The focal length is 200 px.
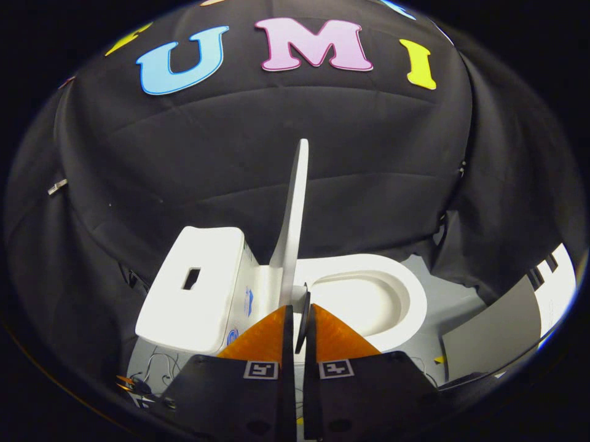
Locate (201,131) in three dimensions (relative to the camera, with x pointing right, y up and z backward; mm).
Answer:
(-289, 316, -498)

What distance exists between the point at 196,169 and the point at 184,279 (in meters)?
0.41

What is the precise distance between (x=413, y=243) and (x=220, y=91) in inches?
53.49

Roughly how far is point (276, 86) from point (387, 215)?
0.78 meters

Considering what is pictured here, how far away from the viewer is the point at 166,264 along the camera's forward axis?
40.8 cm

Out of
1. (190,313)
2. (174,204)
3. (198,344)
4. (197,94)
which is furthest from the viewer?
(174,204)

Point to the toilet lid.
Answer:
(293, 215)

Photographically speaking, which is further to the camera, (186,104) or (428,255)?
(428,255)

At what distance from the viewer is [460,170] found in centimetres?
73.6

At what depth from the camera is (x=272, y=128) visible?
1.768ft

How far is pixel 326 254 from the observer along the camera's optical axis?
3.280ft

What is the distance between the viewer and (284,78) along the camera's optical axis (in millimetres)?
424

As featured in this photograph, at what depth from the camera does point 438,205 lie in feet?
2.90

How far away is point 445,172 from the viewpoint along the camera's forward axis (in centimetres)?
73.8

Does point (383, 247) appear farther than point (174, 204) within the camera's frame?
Yes

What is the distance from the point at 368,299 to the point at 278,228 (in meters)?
0.47

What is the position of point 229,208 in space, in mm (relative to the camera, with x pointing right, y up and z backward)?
(-245, 55, -713)

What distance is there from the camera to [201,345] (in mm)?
233
